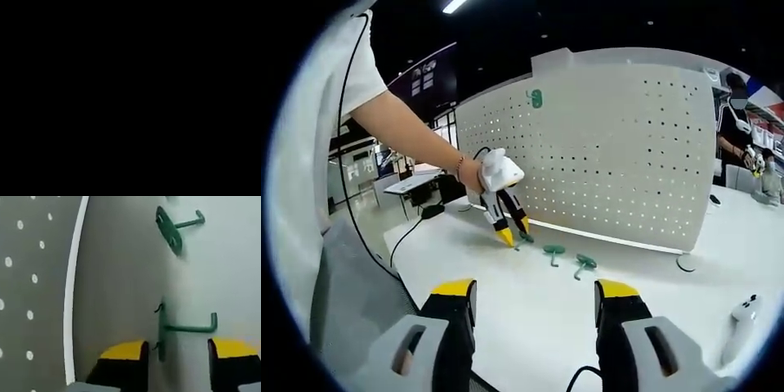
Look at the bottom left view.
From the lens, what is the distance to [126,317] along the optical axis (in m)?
0.14

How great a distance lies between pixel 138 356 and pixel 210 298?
0.07 meters

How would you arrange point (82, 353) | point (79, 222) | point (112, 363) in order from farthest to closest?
1. point (79, 222)
2. point (82, 353)
3. point (112, 363)

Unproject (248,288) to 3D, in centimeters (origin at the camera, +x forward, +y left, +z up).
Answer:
(12.3, -9.2, 0.1)

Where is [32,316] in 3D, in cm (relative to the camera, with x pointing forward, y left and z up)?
(11.1, 6.6, -1.8)

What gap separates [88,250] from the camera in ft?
0.56

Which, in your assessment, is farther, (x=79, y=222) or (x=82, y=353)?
(x=79, y=222)

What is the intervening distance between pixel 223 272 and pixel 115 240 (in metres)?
0.10

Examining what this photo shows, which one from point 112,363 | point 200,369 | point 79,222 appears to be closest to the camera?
point 112,363

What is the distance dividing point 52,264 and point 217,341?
12.9cm

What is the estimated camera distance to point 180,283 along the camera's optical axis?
14.0 centimetres

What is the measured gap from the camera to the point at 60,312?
14.5 centimetres

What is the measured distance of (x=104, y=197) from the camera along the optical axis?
186 mm

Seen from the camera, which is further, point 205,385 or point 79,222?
point 79,222

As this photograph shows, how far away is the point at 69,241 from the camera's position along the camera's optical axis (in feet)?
0.53

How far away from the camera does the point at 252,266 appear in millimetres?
126

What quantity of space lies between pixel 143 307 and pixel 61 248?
86 mm

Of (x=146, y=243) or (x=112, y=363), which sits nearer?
(x=112, y=363)

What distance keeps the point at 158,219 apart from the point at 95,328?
105mm

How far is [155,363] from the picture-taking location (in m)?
0.13

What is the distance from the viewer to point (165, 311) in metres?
0.14

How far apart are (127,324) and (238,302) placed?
0.09 m

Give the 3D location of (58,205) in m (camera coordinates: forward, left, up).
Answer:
(0.140, 0.068, 0.071)
